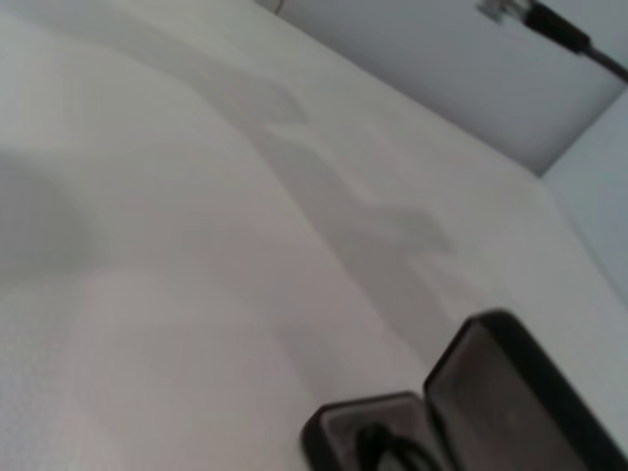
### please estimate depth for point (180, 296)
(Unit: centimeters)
26.2 cm

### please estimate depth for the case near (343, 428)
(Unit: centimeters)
24.8 cm

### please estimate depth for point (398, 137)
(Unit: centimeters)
56.5 cm

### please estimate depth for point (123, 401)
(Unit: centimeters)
21.2 cm

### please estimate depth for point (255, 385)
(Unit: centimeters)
25.1 cm

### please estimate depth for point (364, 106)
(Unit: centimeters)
57.4 cm

